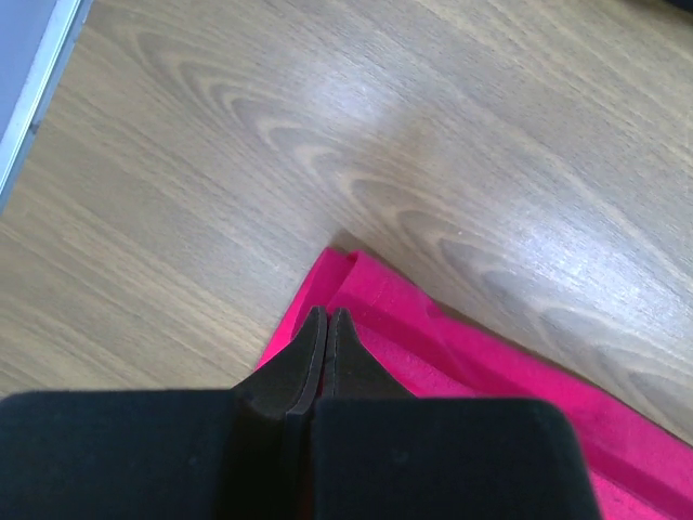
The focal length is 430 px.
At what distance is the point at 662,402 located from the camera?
0.216 m

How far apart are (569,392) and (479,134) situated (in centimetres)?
13.7

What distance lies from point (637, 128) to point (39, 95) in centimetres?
27.9

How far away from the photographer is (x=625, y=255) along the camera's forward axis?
19.8 centimetres

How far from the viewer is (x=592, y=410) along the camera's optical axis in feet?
0.710

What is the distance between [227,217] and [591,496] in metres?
0.201

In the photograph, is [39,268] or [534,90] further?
[39,268]

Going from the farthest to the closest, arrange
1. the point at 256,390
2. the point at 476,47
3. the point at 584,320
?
the point at 584,320
the point at 476,47
the point at 256,390

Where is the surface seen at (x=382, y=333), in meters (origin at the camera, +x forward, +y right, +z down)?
(0.211, 0.017, 0.034)

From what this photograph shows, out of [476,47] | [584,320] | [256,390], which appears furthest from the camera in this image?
[584,320]

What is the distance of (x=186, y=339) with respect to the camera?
0.758 feet

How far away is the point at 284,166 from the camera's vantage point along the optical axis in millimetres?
201

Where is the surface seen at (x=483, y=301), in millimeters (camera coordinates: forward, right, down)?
(210, 67, 18)

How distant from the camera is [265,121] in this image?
0.197 metres

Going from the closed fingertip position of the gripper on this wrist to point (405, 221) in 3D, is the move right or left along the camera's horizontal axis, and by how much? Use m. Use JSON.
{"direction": "right", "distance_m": 0.033}

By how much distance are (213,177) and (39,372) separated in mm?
161

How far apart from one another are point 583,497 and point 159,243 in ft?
0.728

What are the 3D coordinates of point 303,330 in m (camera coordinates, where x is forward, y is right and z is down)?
(0.119, -0.013, 0.018)

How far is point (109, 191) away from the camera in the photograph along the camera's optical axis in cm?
21.2

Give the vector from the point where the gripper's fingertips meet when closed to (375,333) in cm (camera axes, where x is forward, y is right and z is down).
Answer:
(6.1, 1.9, 1.5)

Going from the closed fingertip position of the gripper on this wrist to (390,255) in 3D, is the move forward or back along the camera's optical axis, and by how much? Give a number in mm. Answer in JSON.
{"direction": "forward", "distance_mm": 59}

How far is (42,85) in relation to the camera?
202 mm

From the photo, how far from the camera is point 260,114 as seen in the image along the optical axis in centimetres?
19.6

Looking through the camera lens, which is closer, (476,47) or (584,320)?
(476,47)

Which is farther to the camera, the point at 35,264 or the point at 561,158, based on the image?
the point at 35,264

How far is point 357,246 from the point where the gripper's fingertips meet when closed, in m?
0.067

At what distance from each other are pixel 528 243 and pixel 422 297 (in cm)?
5.6
